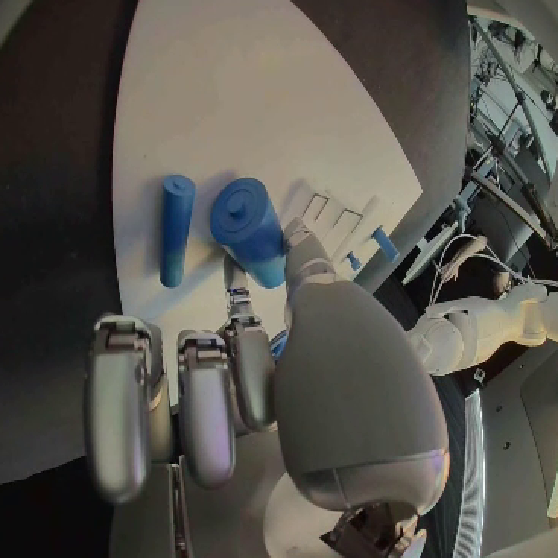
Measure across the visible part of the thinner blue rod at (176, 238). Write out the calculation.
True size ~ 4.9 cm
Endpoints: (173, 286), (180, 176)
Apparent size = sqrt((180 - 173)**2 + (286 - 176)**2) = 110 px
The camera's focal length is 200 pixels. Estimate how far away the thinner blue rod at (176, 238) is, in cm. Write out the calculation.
Distance from the camera = focal length * true size / apparent size = 200 * 4.9 / 110 = 8.9 cm
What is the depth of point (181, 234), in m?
0.087
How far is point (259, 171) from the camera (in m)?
0.106
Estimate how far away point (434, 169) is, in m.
0.250
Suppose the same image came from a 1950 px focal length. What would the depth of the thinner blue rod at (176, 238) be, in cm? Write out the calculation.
Distance from the camera = focal length * true size / apparent size = 1950 * 4.9 / 110 = 86.9 cm
